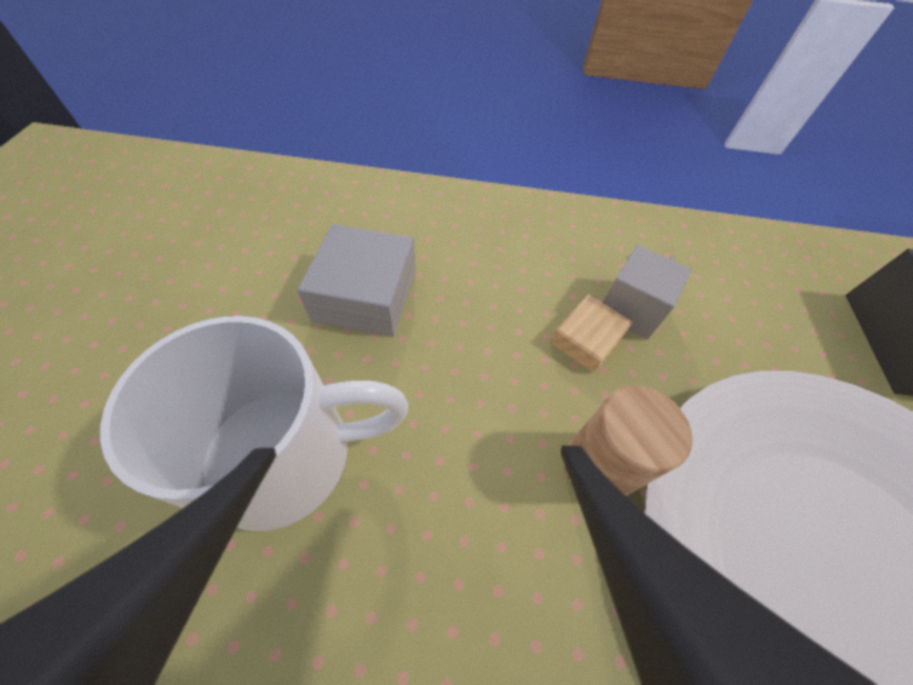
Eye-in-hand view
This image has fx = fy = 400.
[request] To line the hand up with the block at (646,290), how far left or right, and how far up or down, in mm? Roughly is fine. Reply in plain English.
[reply] The sideways and vertical offset from the gripper's axis to the block at (646,290) is 133 mm to the right and 18 mm up.
[request] how far to the block at (591,333) from the fingertips
Give it in mm. Roughly is fine. Reply in plain English.
[reply] From the fingertips, the distance to the block at (591,333) comes to 166 mm.
[request] Tell me whether the jaws would still fall short of the cylinder at (636,437) once pushed 23 mm along their axis.
[reply] yes
[request] Please say if the mug at (233,411) is on the left or right of the tool. Reply in plain English.
[reply] The lateral correction needed for the mug at (233,411) is to the left.
[request] TCP to the box at (360,280), side/vertical/depth components, in mm? Roughly is fine. Reply in plain English.
[reply] To land the fingertips on the box at (360,280), translate the gripper 45 mm to the left, 24 mm up and 140 mm forward.
[request] The spot at pixel (412,330) closer than 100 mm to the fingertips?
[reply] no
[request] For the plate at (805,508), what's the left/right correction for the gripper, in mm? Roughly is fine. Reply in plain English.
[reply] The side offset from the fingertips to the plate at (805,508) works out to 201 mm to the right.
